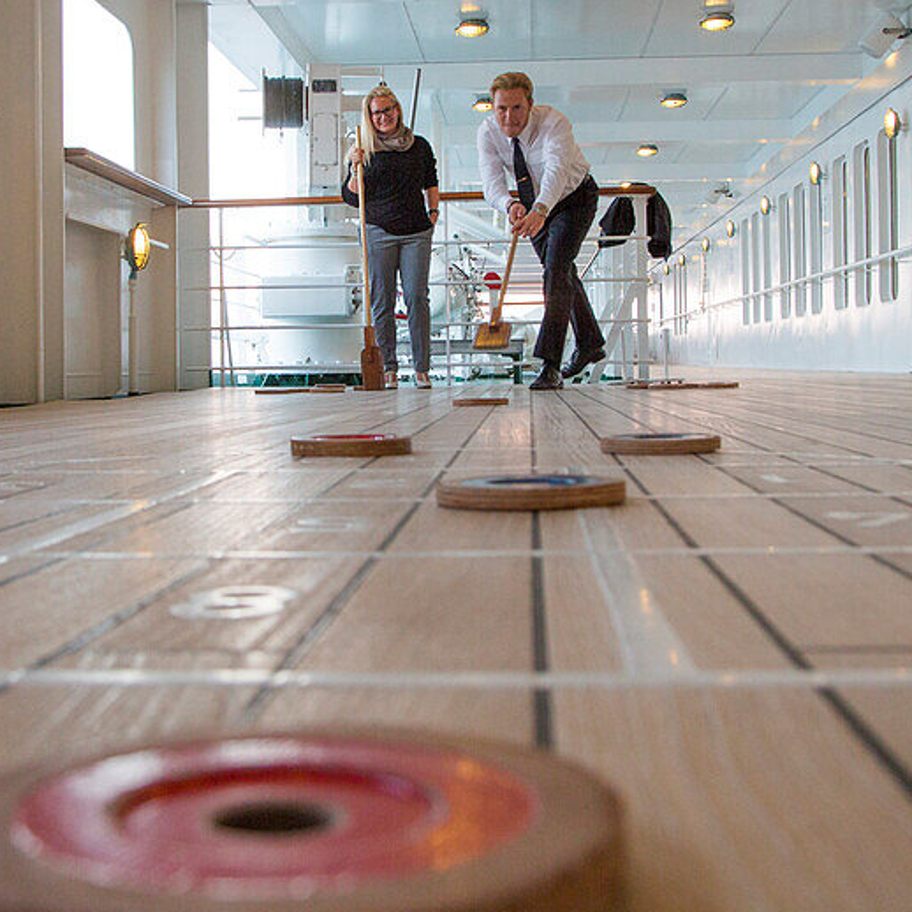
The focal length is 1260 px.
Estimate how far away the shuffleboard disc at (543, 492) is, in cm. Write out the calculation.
Edge pixels: (436, 492), (626, 492)
Actual size ≈ 16.9 cm
Size in the image = 626 - 436 = 190 px
Depth = focal length × actual size / size in the image = 1260 × 16.9 / 190 = 112.1 cm
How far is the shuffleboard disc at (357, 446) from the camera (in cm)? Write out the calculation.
Edge pixels: (289, 445), (411, 445)
Actual size ≈ 17.0 cm
Size in the image = 411 - 289 = 122 px
Depth = focal length × actual size / size in the image = 1260 × 17.0 / 122 = 175.6 cm
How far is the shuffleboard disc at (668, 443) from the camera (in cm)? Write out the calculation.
Edge pixels: (600, 443), (720, 443)
Actual size ≈ 16.4 cm
Size in the image = 720 - 600 = 120 px
Depth = focal length × actual size / size in the image = 1260 × 16.4 / 120 = 172.2 cm
